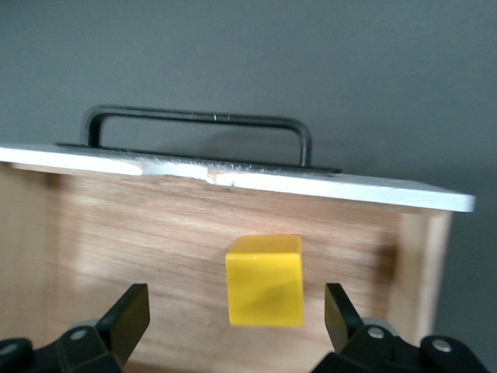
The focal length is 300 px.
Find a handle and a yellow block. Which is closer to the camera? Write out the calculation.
Handle: pixel (97, 116), depth ≈ 20.8 cm
Yellow block: pixel (262, 263), depth ≈ 16.4 cm
Compare the depths: 16.4 < 20.8
Answer: yellow block
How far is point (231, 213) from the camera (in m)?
0.23
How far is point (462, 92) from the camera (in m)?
0.30
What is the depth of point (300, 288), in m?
0.16
